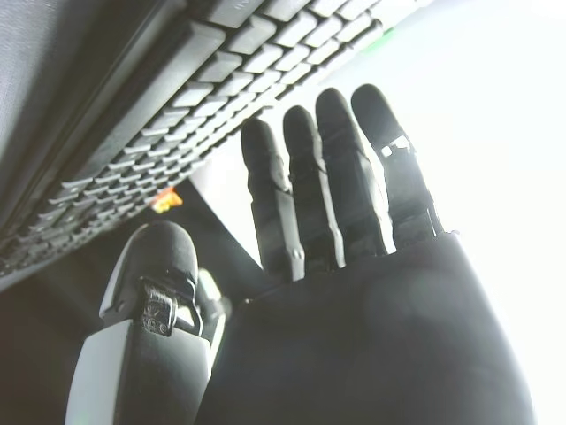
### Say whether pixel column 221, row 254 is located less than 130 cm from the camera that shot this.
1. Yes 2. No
1.

